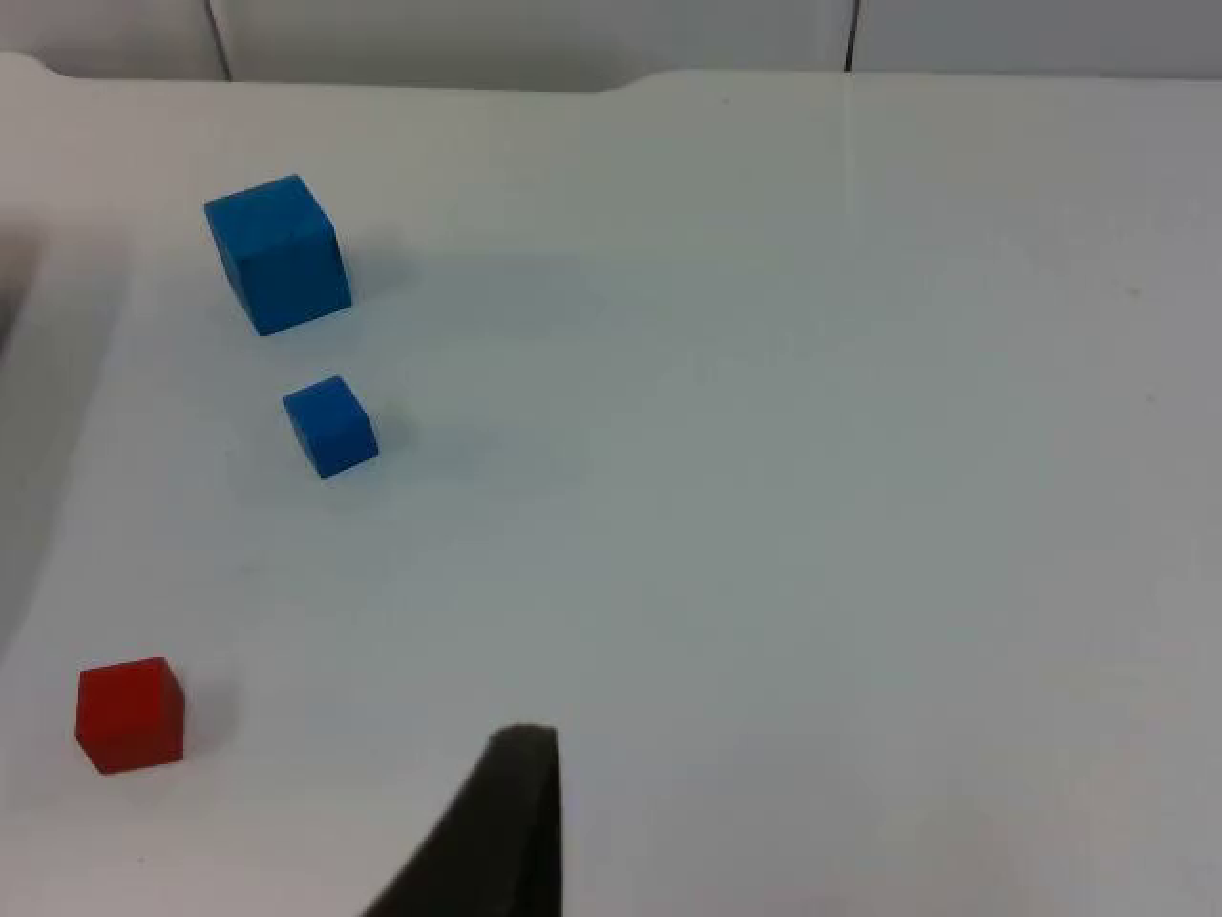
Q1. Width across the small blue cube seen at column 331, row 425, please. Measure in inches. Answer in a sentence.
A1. The real-world width of the small blue cube seen at column 331, row 425 is close to 1.3 inches.

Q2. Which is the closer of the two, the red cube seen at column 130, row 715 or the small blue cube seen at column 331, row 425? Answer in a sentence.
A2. Of the red cube seen at column 130, row 715 and the small blue cube seen at column 331, row 425, the lower depth value goes to the red cube.

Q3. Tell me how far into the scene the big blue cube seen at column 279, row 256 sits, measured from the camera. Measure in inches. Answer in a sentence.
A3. From where the picture was taken, the big blue cube seen at column 279, row 256 is about 21.7 inches away.

